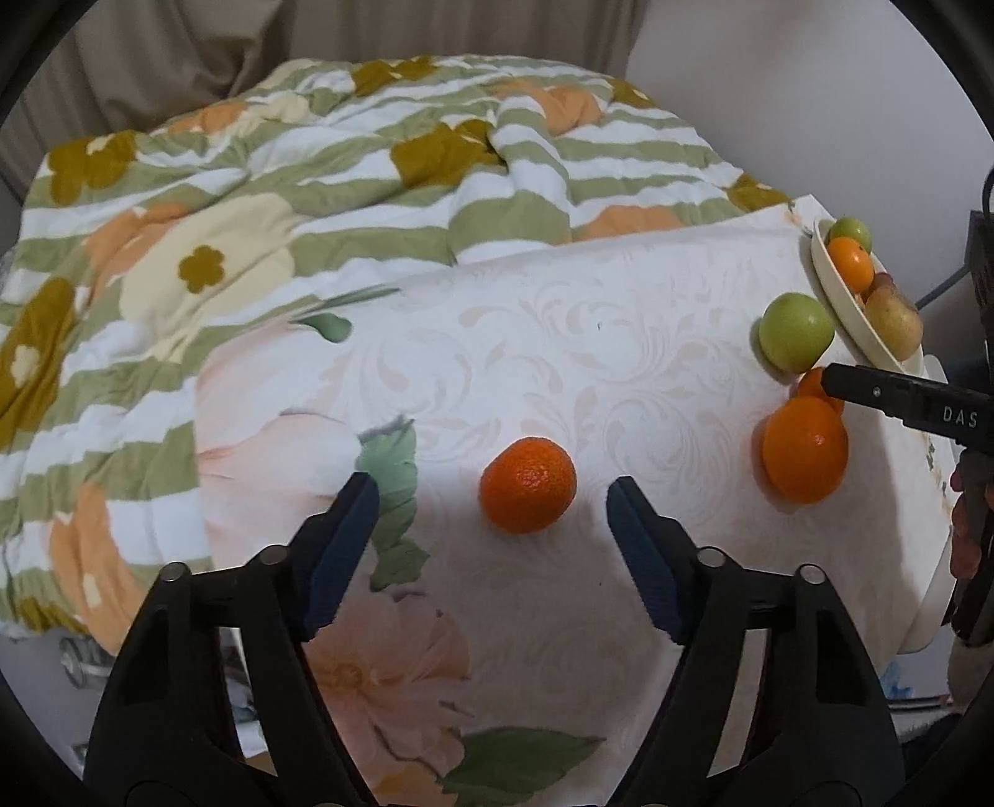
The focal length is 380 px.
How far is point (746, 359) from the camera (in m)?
0.198
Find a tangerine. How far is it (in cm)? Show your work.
Location: (529, 486)
Endpoints: (492, 522), (564, 450)
Size in the image = √((564 − 492)² + (522 − 450)²) = 102 px
Real size ≈ 3.5 cm
Distance = focal length × real size ÷ size in the image = 380 × 3.5 ÷ 102 = 13.0 cm
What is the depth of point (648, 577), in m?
0.077
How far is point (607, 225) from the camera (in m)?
0.470
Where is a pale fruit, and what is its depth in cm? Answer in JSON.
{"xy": [795, 329], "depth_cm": 16.7}
